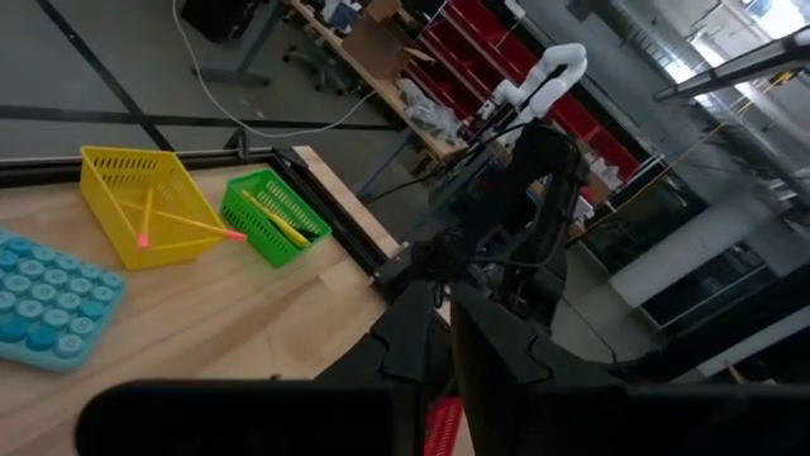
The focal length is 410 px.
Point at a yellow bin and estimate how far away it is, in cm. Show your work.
Position in the image: (122, 171)
Edges: (116, 148), (183, 260)
Size in pixels = sqrt((183 - 116)**2 + (260 - 148)**2) = 131 px
True size ~ 15.7 cm
Depth = focal length * true size / size in pixels = 410 * 15.7 / 131 = 49.1 cm
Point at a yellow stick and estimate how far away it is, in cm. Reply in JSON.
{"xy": [225, 233], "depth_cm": 50.7}
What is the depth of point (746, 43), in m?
3.45
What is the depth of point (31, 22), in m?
1.86
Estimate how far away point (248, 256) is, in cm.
59.7
